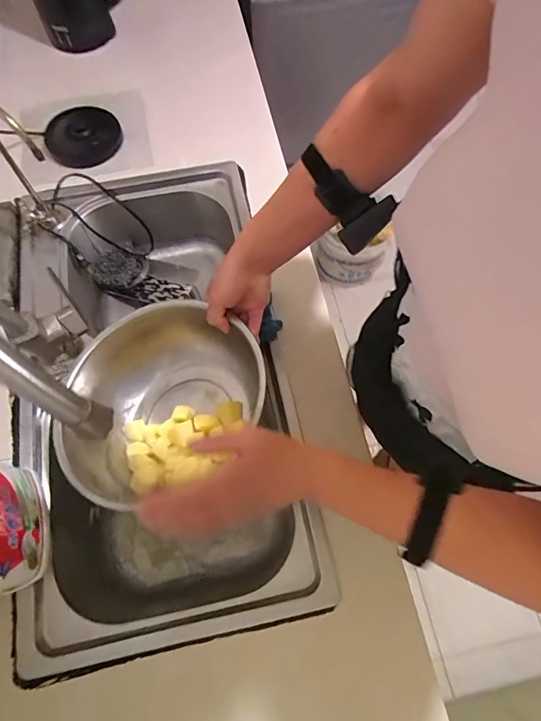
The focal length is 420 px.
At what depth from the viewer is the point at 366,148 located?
40.6 centimetres

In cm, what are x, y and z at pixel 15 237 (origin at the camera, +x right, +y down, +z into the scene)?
(-42.4, -20.5, 69.1)

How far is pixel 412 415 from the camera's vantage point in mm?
473

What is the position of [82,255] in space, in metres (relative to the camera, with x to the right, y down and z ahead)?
(-0.333, -0.185, 0.735)

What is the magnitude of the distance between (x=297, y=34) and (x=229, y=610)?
145.2 centimetres

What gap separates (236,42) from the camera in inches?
51.07

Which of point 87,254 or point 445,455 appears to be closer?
point 445,455

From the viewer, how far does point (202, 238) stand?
87.2 centimetres

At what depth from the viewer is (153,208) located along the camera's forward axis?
785mm

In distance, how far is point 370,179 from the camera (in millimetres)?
439

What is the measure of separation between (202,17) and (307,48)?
0.327 meters

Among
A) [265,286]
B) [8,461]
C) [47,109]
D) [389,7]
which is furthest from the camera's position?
[389,7]

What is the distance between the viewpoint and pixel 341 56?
1.310 metres

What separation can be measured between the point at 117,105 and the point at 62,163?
0.589 feet

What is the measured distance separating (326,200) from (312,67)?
3.778 feet

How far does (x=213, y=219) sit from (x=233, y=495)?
618 mm

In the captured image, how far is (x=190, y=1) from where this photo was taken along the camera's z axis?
1.045 metres

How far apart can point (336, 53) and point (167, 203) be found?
92.7 cm

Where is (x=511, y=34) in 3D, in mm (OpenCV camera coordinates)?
(124, -169, 214)

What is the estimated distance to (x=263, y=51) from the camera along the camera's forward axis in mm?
1216

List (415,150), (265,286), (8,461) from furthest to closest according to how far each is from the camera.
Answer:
(8,461)
(265,286)
(415,150)

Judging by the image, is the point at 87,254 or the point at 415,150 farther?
the point at 87,254
